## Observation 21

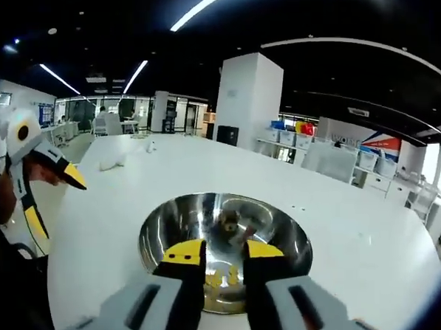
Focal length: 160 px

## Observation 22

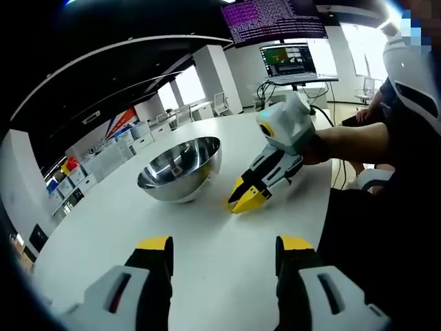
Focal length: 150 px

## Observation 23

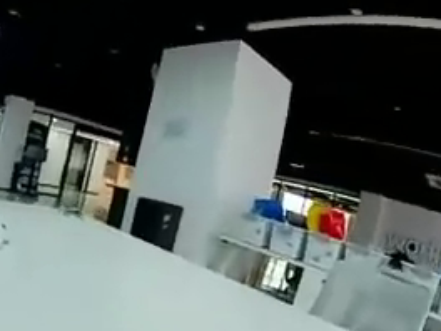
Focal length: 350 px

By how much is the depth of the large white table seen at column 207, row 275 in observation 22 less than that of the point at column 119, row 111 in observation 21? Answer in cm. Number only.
530.3

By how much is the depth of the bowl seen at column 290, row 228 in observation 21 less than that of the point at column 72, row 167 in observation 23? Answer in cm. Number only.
449.3

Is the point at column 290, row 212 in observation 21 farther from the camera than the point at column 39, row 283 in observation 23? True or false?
false

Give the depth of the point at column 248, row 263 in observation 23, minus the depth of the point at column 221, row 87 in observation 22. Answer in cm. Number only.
-67.9

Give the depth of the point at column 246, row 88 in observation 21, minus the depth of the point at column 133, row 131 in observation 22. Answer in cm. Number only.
63.5

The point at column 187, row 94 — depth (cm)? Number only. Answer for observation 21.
554.9

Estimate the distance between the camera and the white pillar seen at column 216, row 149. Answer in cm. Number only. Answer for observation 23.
301.5

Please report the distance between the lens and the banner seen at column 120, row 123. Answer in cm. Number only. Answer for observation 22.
560.5

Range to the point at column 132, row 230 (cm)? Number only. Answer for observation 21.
24.6

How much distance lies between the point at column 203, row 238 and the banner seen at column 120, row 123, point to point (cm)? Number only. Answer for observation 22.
781.0

